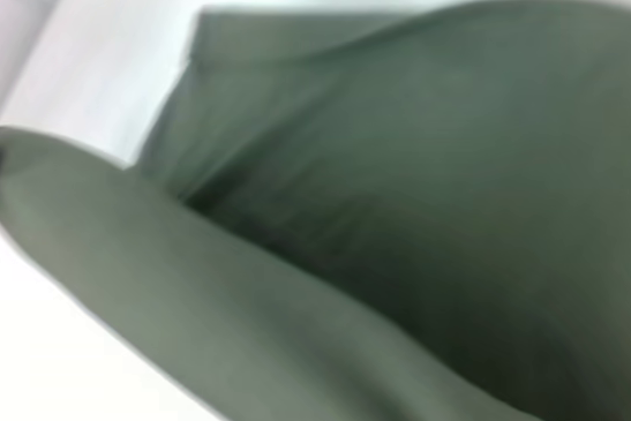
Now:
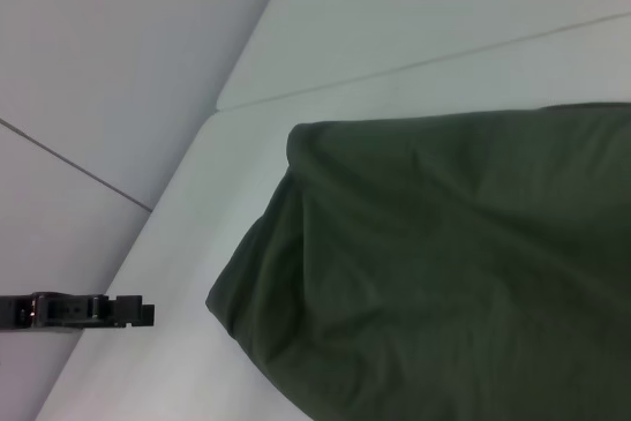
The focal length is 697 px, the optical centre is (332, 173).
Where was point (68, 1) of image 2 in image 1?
out of view
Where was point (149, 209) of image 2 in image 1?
[48, 9]
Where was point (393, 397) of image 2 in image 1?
[336, 239]
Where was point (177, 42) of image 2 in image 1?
out of view
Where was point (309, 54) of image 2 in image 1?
out of view
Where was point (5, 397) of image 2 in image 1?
out of view
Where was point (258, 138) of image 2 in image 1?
out of view
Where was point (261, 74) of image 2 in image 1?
out of view
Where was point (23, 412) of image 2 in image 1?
out of view
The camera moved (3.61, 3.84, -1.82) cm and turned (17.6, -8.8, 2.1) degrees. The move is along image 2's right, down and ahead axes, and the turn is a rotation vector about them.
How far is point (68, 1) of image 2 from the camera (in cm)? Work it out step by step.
Match in image 1: out of view, so can't triangulate
Depth ≈ 87.6 cm
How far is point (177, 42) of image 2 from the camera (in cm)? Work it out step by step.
Match in image 1: out of view, so can't triangulate
Depth ≈ 96.1 cm
